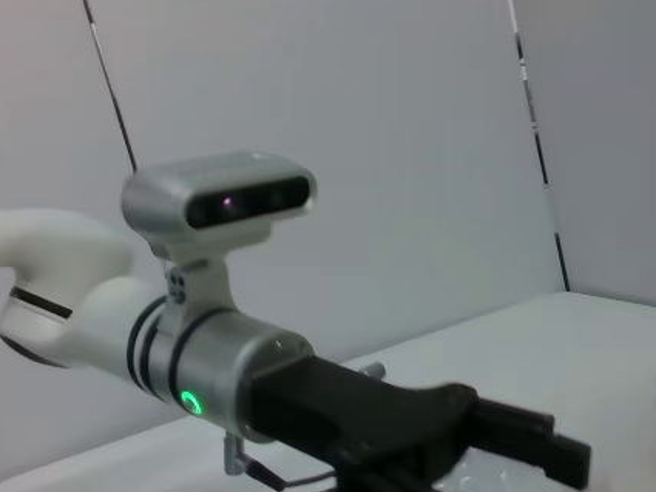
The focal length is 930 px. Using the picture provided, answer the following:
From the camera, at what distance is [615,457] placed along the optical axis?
56.6cm

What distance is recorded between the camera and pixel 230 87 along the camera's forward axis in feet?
2.866

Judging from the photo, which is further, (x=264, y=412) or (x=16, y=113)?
(x=16, y=113)

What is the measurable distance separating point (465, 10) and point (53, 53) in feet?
1.281

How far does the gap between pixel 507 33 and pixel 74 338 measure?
0.582 meters

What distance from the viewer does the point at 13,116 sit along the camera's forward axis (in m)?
0.822

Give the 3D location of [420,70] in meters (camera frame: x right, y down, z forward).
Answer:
(0.091, -0.173, 0.927)

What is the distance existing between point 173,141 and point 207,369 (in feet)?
1.427

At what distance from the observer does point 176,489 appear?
2.327 feet

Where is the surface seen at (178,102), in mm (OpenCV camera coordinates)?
(-134, -129, 861)

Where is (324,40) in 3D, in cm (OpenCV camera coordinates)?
(-0.2, -19.3, 89.5)

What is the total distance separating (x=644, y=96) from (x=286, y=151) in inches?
12.90

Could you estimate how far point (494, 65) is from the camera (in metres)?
0.950

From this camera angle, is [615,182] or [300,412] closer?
[300,412]

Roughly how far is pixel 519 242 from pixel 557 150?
0.353ft

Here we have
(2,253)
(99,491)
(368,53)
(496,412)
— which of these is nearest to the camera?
(496,412)

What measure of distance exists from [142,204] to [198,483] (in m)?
0.325

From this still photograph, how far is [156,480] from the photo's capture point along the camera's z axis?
2.428 feet

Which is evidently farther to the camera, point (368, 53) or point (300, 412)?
point (368, 53)

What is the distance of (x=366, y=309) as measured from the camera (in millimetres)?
942

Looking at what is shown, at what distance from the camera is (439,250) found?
957mm

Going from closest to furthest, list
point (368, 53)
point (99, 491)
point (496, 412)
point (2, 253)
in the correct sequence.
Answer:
point (496, 412), point (2, 253), point (99, 491), point (368, 53)

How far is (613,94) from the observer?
2.712 feet
